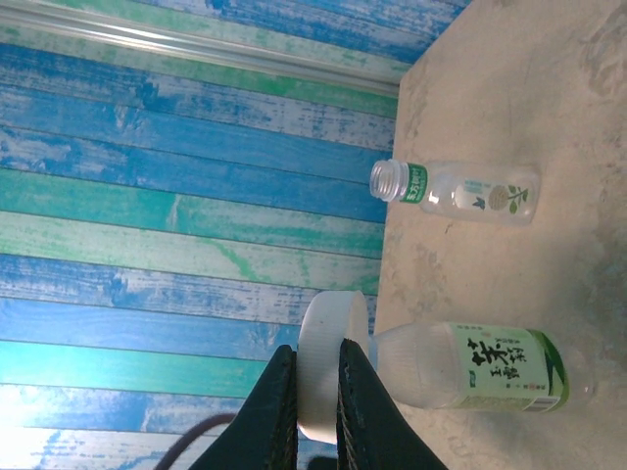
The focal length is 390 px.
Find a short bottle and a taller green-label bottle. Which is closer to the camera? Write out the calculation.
Short bottle: pixel (453, 190), depth ≈ 36.3 cm
Taller green-label bottle: pixel (490, 367), depth ≈ 27.6 cm
Comparison: 27.6 < 36.3
Answer: taller green-label bottle
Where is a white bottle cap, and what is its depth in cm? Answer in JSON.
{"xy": [330, 361], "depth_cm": 9.0}
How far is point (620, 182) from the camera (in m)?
0.29
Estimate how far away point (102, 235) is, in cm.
76.0
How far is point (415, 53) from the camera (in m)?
0.74
